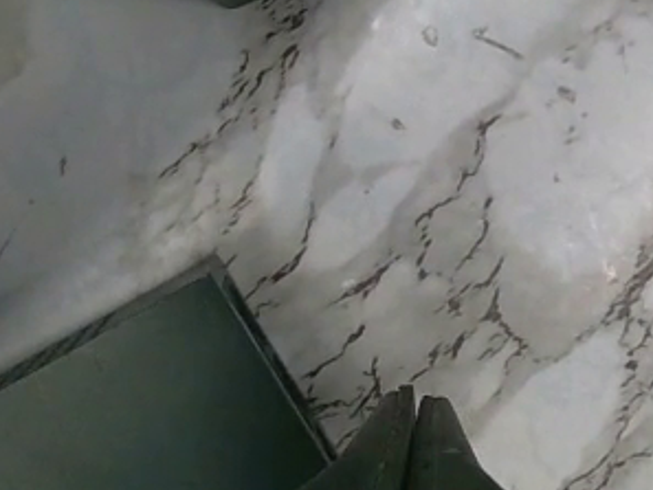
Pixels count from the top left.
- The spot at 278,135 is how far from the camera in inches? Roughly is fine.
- 7 inches
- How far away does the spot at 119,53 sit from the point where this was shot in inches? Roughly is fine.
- 7 inches
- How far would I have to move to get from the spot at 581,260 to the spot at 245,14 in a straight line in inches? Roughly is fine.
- 3 inches
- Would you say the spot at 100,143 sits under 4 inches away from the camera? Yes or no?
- no
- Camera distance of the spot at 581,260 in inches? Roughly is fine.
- 7 inches
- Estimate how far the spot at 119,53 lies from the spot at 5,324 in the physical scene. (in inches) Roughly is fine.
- 2 inches
